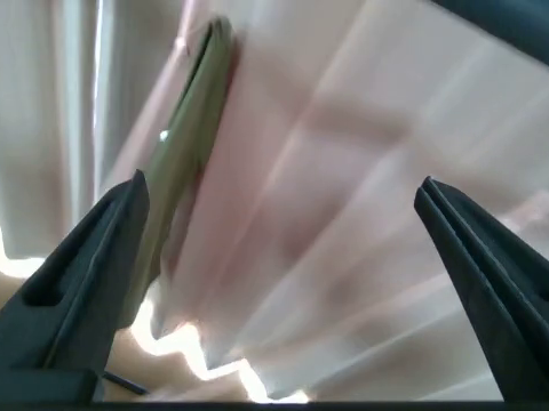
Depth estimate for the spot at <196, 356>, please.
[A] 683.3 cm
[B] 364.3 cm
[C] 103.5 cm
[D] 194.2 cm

C

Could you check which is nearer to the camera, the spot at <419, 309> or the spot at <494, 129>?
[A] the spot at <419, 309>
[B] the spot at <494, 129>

B

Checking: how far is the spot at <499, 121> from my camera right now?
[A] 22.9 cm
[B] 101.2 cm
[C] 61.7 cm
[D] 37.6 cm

D

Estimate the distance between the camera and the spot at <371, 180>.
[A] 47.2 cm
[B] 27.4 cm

A

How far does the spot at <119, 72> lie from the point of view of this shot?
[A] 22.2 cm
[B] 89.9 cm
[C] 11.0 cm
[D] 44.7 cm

D

